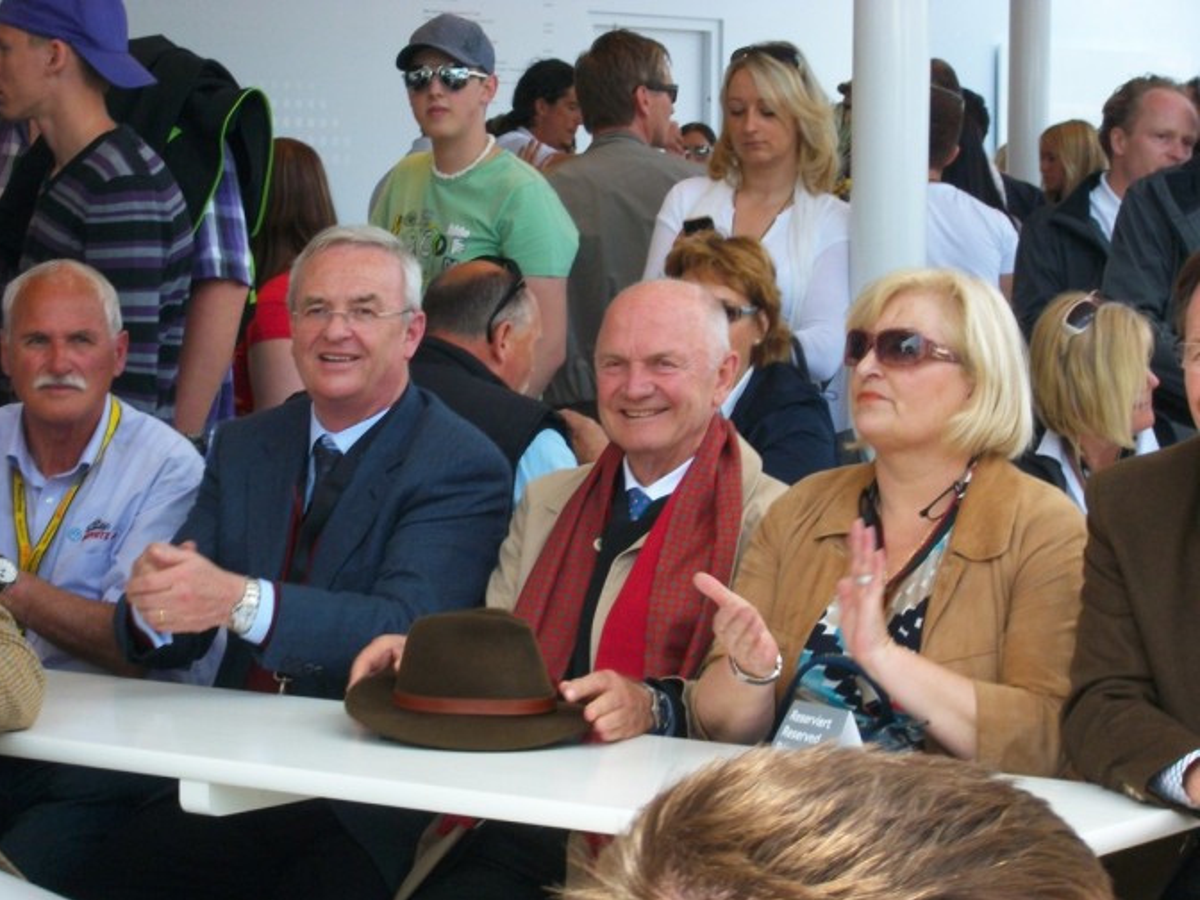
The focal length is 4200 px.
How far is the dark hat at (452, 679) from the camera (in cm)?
519.0
